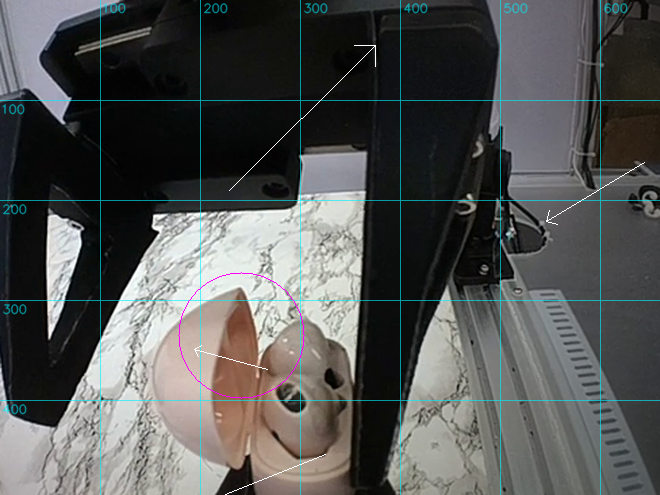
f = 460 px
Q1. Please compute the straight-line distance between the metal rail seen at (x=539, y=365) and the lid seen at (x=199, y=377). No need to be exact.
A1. 372 millimetres

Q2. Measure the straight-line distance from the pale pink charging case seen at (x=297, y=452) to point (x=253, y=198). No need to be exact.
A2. 78 millimetres

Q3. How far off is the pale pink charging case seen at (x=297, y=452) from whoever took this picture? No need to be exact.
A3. 73 millimetres

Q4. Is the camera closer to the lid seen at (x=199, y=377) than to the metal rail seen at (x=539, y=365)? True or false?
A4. true

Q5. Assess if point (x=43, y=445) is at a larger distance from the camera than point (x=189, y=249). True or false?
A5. false

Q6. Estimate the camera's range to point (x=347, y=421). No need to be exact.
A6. 80 millimetres

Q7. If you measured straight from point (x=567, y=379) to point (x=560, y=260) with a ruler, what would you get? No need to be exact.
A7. 198 millimetres

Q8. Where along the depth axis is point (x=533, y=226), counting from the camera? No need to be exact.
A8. 576 millimetres

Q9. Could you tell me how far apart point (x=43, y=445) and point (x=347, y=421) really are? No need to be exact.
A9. 375 millimetres

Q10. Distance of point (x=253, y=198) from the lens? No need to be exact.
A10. 131 millimetres

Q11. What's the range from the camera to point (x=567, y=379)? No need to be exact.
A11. 350 millimetres

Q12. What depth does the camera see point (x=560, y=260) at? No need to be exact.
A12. 506 millimetres

